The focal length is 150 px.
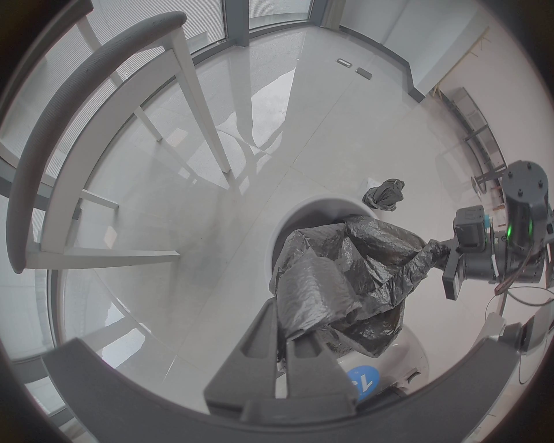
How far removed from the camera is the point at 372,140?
1.866 feet

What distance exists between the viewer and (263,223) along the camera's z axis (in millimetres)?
460

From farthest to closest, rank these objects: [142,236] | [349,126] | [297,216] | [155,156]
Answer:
[349,126] > [155,156] > [142,236] > [297,216]

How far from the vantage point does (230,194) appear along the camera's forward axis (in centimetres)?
46.6

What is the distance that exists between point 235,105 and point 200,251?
0.613 m

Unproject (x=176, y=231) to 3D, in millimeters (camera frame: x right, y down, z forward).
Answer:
(-328, 29, 429)

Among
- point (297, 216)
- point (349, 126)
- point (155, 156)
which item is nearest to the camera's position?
point (297, 216)

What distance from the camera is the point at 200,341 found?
37.6cm

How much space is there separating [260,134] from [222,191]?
0.870 ft

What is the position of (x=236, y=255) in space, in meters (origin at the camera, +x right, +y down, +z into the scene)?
(-0.121, 0.101, 0.436)

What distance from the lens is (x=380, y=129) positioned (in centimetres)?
59.2

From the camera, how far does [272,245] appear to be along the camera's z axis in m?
0.207

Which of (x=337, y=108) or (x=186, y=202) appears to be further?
(x=337, y=108)

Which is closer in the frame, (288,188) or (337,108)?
(288,188)

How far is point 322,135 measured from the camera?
0.542 meters

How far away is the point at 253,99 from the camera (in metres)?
0.549

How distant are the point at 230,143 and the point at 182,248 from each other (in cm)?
40.2

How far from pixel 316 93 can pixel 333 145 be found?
13.55 inches

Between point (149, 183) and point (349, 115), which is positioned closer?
point (149, 183)

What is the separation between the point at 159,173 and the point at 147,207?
5.34 inches

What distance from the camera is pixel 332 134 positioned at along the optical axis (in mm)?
547

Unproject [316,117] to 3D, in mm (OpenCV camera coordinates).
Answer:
(174, -456, 558)

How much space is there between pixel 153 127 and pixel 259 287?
0.707 metres
